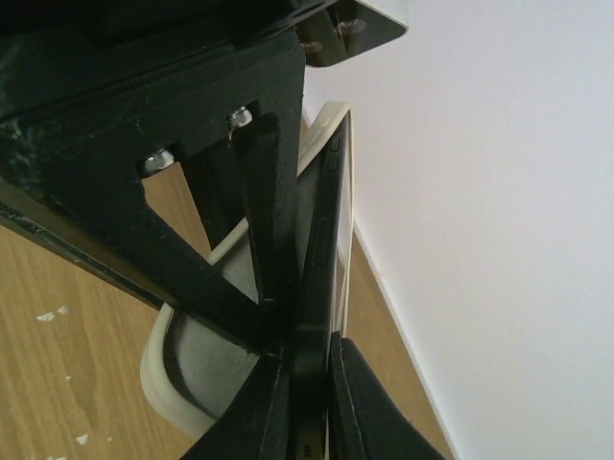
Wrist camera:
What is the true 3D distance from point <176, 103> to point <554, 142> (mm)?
445 mm.

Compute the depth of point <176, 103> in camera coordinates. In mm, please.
63 mm.

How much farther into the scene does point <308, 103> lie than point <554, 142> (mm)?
204 mm.

